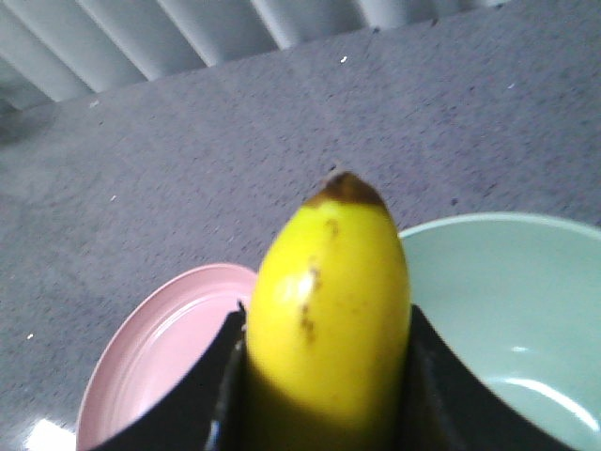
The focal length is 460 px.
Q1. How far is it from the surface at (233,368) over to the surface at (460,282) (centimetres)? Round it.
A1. 19 centimetres

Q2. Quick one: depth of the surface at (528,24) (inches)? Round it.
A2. 17 inches

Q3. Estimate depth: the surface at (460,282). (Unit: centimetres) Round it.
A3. 24 centimetres

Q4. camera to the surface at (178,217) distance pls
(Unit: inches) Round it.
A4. 20 inches

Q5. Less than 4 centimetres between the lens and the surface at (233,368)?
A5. no

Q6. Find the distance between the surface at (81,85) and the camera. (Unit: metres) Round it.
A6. 0.90 metres

